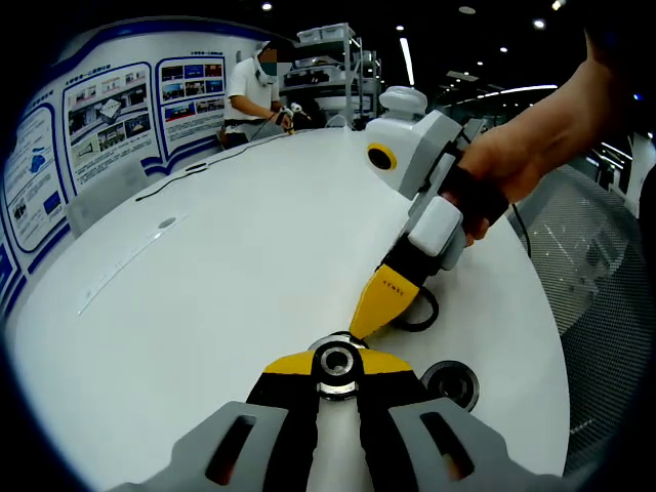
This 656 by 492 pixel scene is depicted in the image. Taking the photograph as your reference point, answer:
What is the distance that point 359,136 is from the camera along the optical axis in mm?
1000

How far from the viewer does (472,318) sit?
0.15 metres

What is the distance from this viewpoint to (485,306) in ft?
0.52

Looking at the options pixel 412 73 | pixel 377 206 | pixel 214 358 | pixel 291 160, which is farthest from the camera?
pixel 412 73

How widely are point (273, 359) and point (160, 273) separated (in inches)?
7.89

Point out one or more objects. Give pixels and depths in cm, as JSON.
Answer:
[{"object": "metal wheel", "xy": [335, 359], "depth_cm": 11.7}]

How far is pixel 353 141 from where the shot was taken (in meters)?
0.85

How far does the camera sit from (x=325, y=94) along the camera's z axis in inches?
85.61

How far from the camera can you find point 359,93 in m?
2.28

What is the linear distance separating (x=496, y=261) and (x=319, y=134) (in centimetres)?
121.1

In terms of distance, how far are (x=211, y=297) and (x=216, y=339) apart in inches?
2.03

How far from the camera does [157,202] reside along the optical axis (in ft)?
1.48

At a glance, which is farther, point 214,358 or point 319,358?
point 214,358

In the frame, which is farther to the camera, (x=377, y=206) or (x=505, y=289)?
(x=377, y=206)

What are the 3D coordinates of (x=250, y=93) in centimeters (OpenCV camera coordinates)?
(-53.0, -102.3, 105.9)

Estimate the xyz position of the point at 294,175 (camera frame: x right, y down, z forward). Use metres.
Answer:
(-0.086, -0.173, 0.469)

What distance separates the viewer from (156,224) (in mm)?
330

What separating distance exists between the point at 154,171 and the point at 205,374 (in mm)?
2310
